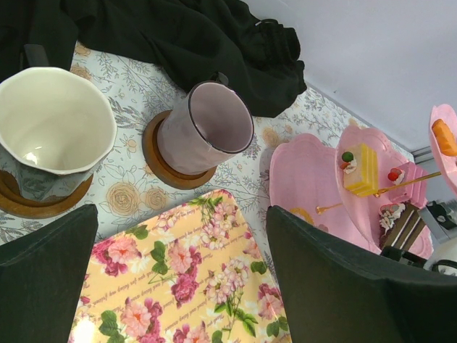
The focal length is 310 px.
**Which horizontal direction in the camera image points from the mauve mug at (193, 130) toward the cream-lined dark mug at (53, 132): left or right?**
left

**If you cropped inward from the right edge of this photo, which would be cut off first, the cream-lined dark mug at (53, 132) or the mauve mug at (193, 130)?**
the mauve mug

